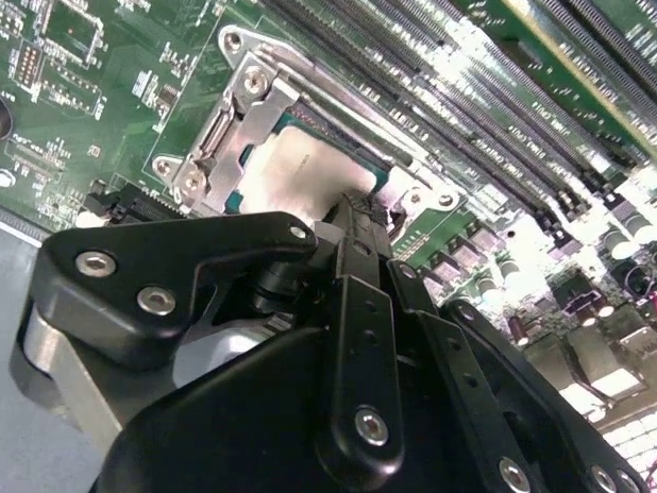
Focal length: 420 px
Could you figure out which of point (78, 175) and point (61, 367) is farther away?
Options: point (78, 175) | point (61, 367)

point (78, 175)

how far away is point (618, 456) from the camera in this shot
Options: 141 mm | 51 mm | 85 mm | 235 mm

85 mm

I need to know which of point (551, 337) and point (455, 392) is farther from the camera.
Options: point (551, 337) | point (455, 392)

point (551, 337)

